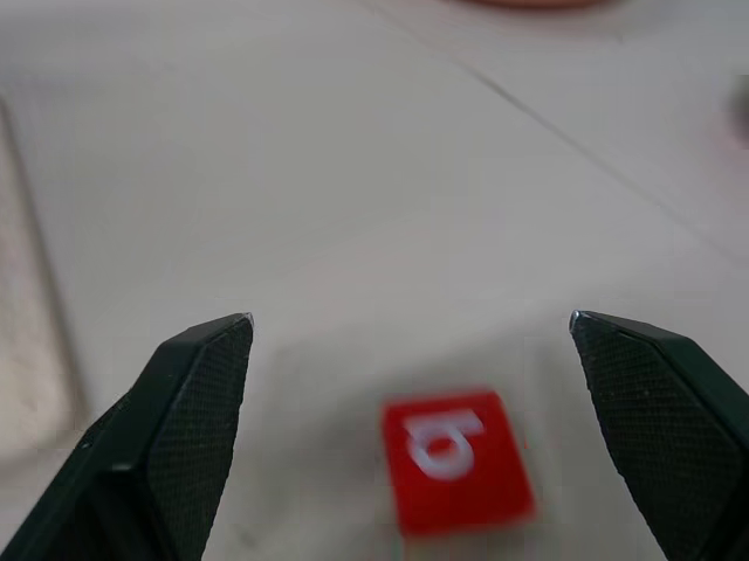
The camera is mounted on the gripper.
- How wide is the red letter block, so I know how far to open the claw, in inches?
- 1 in
